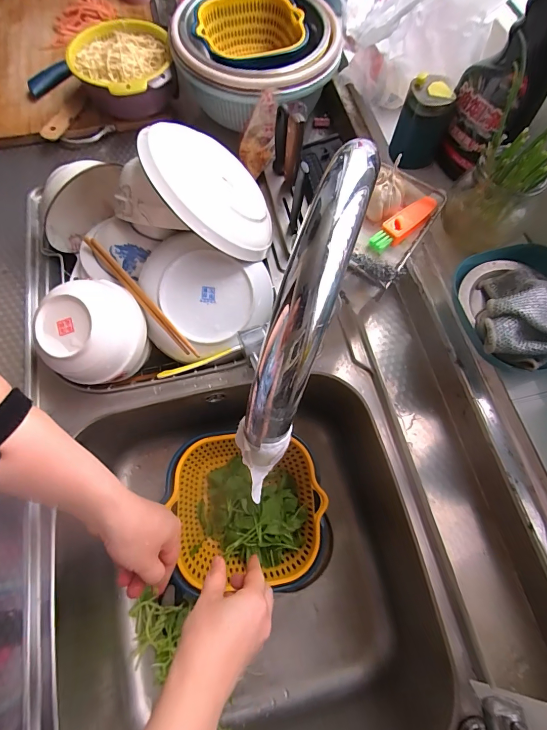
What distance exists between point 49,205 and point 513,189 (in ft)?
1.76

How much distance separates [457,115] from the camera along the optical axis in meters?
0.44

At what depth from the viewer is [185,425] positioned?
0.56 metres

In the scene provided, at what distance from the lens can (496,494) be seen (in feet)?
1.27

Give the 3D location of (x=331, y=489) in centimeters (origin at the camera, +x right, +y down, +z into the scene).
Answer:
(9.8, 20.8, 60.8)

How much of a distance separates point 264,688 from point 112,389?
1.475 ft

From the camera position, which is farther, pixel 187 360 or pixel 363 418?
pixel 363 418

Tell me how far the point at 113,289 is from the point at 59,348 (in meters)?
0.09

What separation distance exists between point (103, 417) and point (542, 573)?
1.638 feet

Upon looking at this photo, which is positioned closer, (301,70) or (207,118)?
(301,70)

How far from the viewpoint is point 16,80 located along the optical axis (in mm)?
628

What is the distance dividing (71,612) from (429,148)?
32.23 inches

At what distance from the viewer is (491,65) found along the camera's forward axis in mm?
395

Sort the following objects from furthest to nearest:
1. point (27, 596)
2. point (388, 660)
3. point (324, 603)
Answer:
point (324, 603) > point (388, 660) > point (27, 596)

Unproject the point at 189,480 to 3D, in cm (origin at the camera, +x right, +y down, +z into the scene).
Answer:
(-12.4, 17.0, 53.5)

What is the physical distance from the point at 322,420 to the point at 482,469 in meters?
0.26

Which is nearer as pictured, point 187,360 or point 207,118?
point 187,360

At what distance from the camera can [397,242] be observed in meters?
0.41

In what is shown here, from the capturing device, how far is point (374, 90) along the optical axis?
0.51 m

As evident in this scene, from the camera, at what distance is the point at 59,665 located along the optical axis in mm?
486

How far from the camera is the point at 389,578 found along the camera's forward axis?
0.54 metres

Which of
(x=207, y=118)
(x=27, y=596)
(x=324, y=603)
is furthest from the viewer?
(x=207, y=118)

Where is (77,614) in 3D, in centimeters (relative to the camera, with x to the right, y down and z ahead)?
(-28.3, 36.0, 52.3)
